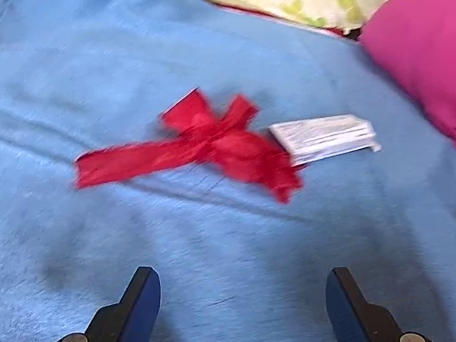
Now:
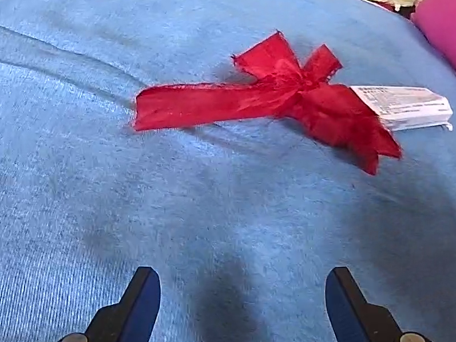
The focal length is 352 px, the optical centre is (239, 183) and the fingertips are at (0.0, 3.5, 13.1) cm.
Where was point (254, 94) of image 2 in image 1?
[171, 148]
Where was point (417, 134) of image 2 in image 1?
[337, 161]
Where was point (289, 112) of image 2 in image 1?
[206, 158]
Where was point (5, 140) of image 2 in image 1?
out of view
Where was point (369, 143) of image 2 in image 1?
[274, 179]
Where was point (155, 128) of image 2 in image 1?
[94, 184]
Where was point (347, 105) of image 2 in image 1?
[254, 148]
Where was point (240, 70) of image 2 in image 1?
[166, 125]
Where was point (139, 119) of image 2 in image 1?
[81, 178]
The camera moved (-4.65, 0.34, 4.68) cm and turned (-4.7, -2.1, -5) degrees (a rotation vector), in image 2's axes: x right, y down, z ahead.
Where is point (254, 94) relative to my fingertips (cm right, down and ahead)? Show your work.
In image 1: (171, 148)
Lens distortion: small
With the camera's turn undone = (171, 148) rotated by (4.7, 2.1, 5) degrees = (188, 114)
Disparity in x = 188 - 254 = -66 px
Pixels from centre = 188 - 239 = -51 px
Depth = (focal length * move right - pixels from centre * move ahead) / disparity = (352 * (-4.65) - (-51) * 4.68) / (-66) = (-1636.8 - (-238.68)) / (-66) = -1398.12 / (-66) = 21.2 cm
Right of the camera = (x - centre x) * depth / focal length = (254 - 239) * 21.2 / 352 = 0.9 cm
Down from the camera = (y - centre y) * depth / focal length = (94 - 183) * 21.2 / 352 = -5.4 cm
Offset = (right, down, depth) - fingertips = (0.9, -5.4, 21.2) - (0.0, 3.5, 13.1) = (0.9, -8.9, 8.1) cm
Between the fingers? no
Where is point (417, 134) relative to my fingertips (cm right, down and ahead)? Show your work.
In image 1: (337, 161)
Lens distortion: too large to triangulate
Depth ≈ 28.9 cm
Right of the camera ≈ 16.3 cm
Down from the camera ≈ -4.5 cm
Offset = (right, down, depth) - fingertips = (16.3, -4.5, 28.9) - (0.0, 3.5, 13.1) = (16.3, -8.0, 15.8) cm
Between the fingers? no
